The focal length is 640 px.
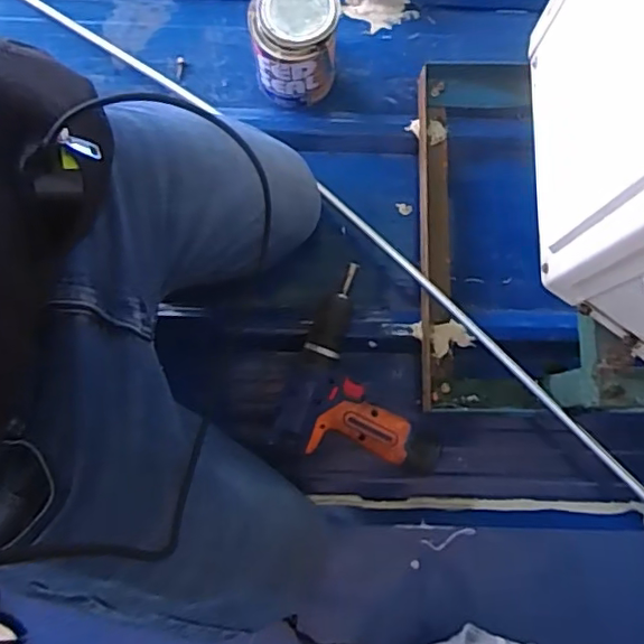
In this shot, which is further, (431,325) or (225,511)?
(431,325)

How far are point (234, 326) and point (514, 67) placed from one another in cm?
50.4

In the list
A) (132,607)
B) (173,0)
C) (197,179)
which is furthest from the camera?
(173,0)

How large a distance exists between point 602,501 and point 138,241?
631 millimetres

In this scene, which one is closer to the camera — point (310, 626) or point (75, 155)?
point (75, 155)

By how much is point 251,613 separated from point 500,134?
662 mm

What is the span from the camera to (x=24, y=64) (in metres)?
0.522

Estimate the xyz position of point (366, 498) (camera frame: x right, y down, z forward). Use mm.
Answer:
(55, 218, 793)

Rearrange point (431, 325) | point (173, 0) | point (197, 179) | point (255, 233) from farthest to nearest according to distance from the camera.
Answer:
1. point (173, 0)
2. point (431, 325)
3. point (255, 233)
4. point (197, 179)

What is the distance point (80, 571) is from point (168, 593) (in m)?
0.075

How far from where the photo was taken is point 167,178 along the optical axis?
23.44 inches

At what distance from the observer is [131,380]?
1.805 ft

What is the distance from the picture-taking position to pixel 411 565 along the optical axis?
76.4 centimetres

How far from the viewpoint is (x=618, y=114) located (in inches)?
24.09

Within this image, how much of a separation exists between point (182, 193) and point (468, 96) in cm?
45.0

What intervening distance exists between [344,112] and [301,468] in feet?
1.563

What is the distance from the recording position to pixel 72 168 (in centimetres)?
46.8

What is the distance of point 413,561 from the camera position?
2.505ft

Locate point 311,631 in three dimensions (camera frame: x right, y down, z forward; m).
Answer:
(-0.011, 0.358, 0.753)

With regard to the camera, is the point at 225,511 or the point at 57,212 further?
the point at 225,511

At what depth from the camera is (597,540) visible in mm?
775

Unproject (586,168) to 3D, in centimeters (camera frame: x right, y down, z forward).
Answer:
(27.4, -15.9, 65.0)

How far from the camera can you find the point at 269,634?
765 mm
